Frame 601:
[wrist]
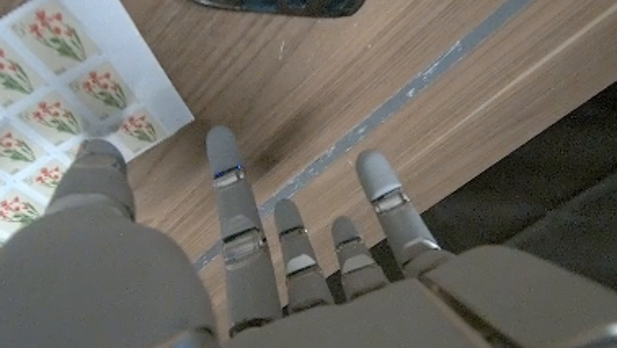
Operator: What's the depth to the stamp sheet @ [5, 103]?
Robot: 4.8 in
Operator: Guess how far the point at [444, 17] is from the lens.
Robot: 8.9 in
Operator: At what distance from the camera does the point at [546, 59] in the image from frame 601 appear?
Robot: 12.9 in
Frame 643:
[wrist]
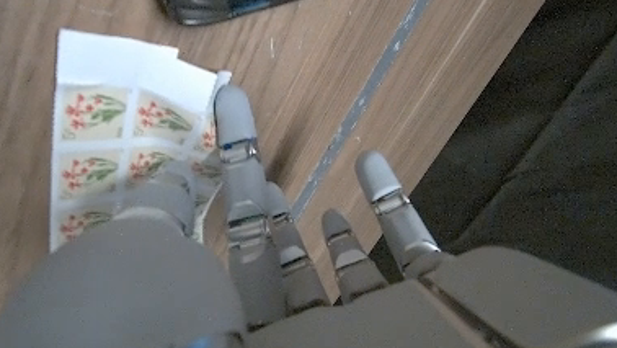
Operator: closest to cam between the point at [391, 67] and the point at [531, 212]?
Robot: the point at [391, 67]
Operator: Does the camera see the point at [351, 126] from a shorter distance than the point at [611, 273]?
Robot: yes
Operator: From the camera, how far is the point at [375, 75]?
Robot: 7.8 in
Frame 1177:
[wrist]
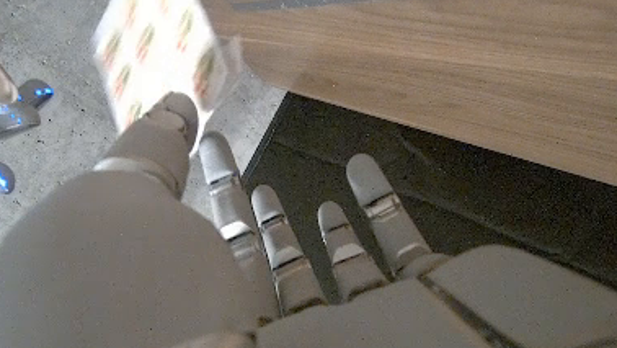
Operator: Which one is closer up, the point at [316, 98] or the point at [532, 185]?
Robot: the point at [532, 185]
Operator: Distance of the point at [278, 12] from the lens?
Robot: 22.4 in
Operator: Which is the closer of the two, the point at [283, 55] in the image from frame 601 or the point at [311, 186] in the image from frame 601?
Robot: the point at [283, 55] in the image from frame 601
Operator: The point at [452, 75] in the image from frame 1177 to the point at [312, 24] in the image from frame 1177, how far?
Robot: 7.9 in
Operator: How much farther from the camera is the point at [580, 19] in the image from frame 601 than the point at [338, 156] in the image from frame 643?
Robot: 4.0 in
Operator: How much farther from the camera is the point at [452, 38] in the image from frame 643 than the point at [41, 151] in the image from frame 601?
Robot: 3.9 in
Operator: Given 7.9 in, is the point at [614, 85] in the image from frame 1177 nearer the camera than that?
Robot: no
